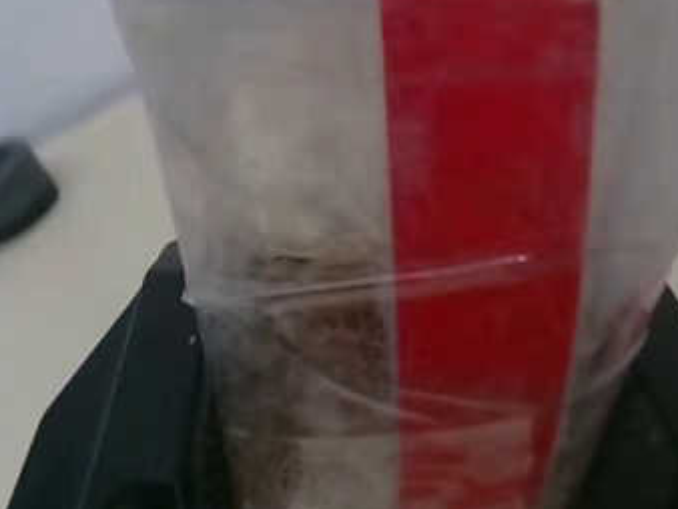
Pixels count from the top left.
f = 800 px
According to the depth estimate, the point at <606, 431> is 2.7 in from the camera.
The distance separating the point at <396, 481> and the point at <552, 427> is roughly 0.5 in.
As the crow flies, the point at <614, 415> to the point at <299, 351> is 1.1 in.
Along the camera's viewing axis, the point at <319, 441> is 2.6 in out.
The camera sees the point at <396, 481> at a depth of 2.6 in.
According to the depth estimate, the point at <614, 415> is 2.6 in from the camera.
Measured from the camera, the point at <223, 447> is 2.7 in away.
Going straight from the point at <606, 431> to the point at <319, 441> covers 0.9 in.
